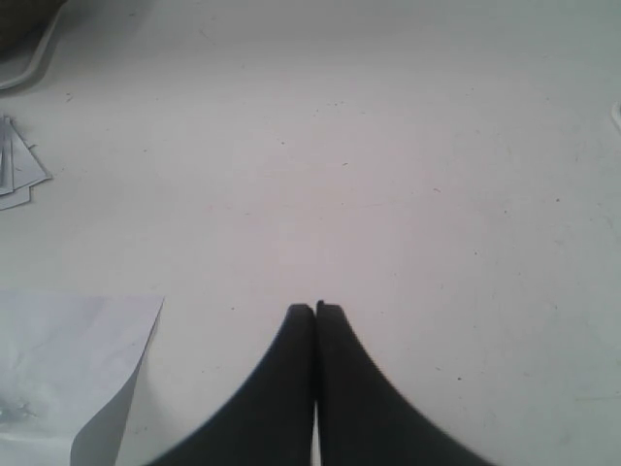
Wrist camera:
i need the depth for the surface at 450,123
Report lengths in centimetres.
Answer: The depth is 41.0 centimetres.
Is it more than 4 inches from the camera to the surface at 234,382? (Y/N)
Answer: Y
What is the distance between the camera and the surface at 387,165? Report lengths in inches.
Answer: Estimated at 14.6 inches.
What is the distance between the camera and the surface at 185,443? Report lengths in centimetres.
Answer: It's 6.4 centimetres away.
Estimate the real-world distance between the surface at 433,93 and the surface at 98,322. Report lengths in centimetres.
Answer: 33.9 centimetres
